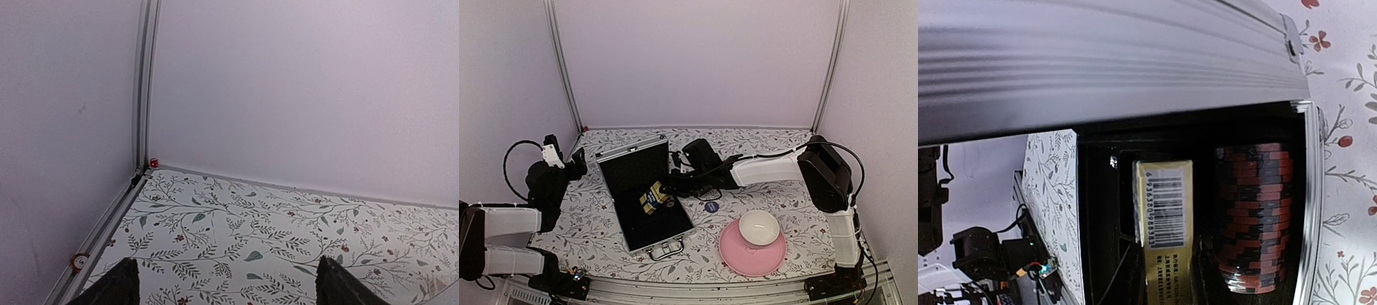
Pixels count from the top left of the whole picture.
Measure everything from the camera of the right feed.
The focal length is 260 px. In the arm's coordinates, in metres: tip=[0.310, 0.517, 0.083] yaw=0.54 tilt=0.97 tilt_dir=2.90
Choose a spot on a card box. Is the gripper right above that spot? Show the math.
Card box: pixel (1166, 222)
Where the gripper would land: (1211, 238)
Gap right in the picture ≈ 0.016 m (measured in the arm's xy plane; from this camera angle, the point appears left of the landing spot)
Gap up in the picture ≈ 0.019 m
Picture right, in the arm's axes = (cos(yaw), sin(yaw)) = (cos(0.54), sin(0.54)) = (0.858, 0.514)
Picture up, in the arm's axes = (-sin(yaw), cos(yaw)) = (-0.514, 0.858)
Move = gap right × picture right + gap up × picture up = 0.016 × (0.858, 0.514) + 0.019 × (-0.514, 0.858) = (0.004, 0.025) m
New position = tip + move = (0.310, 0.517) + (0.004, 0.025) = (0.314, 0.542) m
Distance to move = √(0.004² + 0.025²) = 0.025 m
Lined up (within 0.02 m)? 0.025 ≥ 0.02, so no
